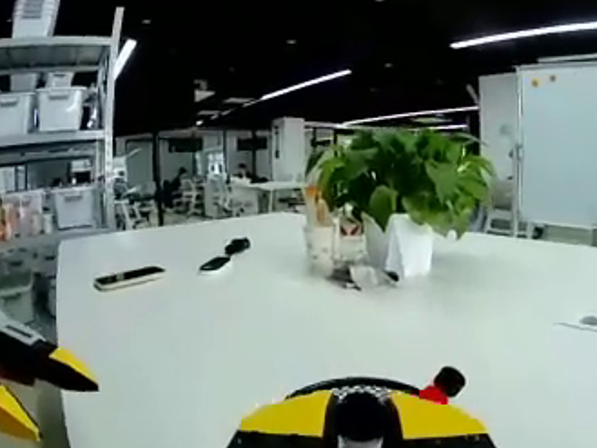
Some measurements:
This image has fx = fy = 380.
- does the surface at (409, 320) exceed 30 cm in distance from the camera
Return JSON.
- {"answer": true}
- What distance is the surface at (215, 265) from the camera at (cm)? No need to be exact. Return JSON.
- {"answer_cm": 86}
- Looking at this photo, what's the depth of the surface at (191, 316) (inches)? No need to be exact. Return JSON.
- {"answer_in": 23}
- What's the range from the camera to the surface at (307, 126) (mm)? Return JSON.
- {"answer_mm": 5730}
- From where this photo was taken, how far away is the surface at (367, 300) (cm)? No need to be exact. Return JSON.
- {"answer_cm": 63}
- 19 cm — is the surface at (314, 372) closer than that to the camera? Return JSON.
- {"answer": false}
